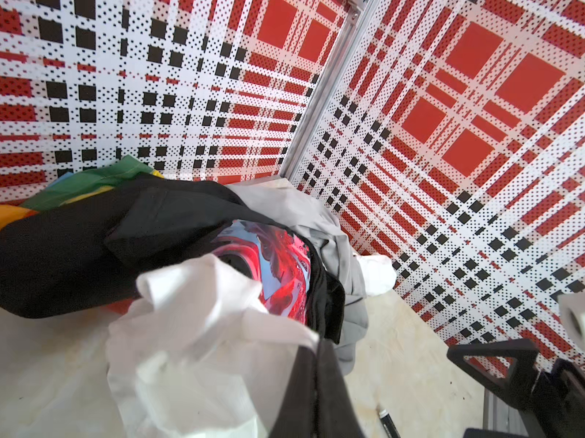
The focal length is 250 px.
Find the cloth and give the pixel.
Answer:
(203,341)

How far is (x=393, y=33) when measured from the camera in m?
0.52

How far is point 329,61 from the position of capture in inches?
23.72

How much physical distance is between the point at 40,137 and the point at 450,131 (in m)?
0.70

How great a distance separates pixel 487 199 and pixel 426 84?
0.27 metres

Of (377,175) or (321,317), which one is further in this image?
(377,175)

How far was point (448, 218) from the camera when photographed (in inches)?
21.26

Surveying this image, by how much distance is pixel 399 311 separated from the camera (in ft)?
1.87

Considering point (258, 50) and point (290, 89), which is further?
point (290, 89)

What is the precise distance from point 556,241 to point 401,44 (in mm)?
490

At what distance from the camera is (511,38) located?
1.325 ft

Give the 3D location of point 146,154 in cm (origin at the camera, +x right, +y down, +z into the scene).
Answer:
(-27.2, -11.5, 49.1)

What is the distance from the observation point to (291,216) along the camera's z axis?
14.42 inches

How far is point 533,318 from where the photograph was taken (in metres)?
0.48

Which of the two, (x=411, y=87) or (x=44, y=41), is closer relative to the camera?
(x=44, y=41)

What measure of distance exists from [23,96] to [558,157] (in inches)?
31.92

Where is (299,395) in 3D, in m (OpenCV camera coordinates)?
(0.002, 0.045, 0.068)

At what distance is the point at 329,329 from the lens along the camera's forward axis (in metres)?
0.35
